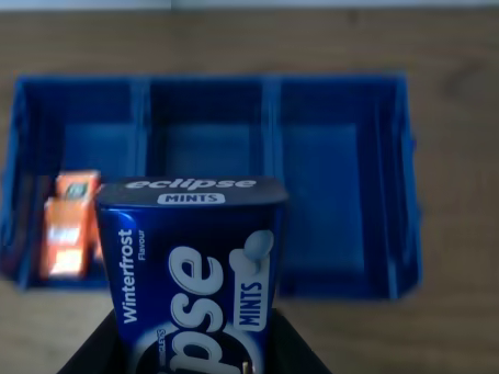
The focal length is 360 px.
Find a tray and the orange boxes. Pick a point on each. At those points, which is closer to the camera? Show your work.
Tray: pixel (404, 177), depth: about 25.3 cm
Orange boxes: pixel (69, 224), depth: about 29.9 cm
Compare the depths: 25.3 < 29.9
Answer: tray
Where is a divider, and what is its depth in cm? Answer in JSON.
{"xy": [143, 144], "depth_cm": 26.0}
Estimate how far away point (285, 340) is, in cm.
6.8
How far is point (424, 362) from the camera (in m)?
0.30
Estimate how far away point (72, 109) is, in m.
0.31
